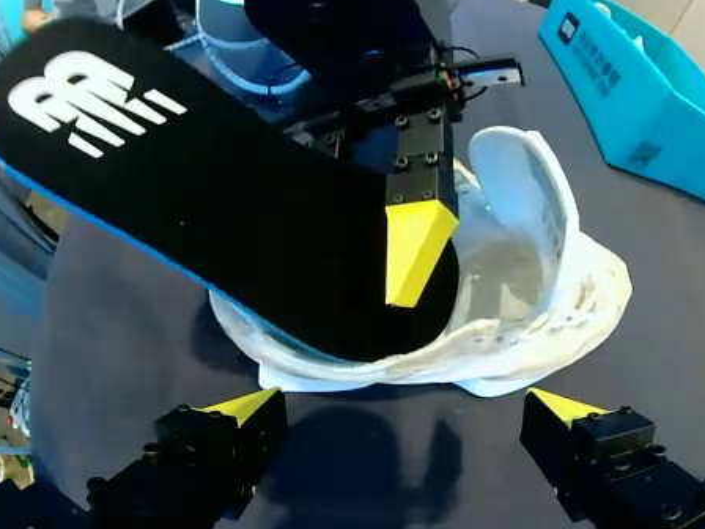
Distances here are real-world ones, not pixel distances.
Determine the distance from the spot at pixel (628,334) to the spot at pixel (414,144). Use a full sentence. The Euclidean distance from the spot at pixel (628,334) to the spot at pixel (414,144) measures 10.8 in.
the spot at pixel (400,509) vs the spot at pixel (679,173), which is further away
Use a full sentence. In this photo, of the spot at pixel (400,509) and the spot at pixel (679,173), the more distant one is the spot at pixel (679,173).
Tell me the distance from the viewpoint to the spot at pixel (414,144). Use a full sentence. Measured from the camera, the spot at pixel (414,144) is 4.8 in away.
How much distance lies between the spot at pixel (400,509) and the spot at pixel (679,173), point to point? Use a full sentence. The spot at pixel (400,509) and the spot at pixel (679,173) sit about 20.3 in from each other.
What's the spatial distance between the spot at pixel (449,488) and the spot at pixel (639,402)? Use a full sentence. The estimated distance from the spot at pixel (639,402) to the spot at pixel (449,488) is 7.7 in.
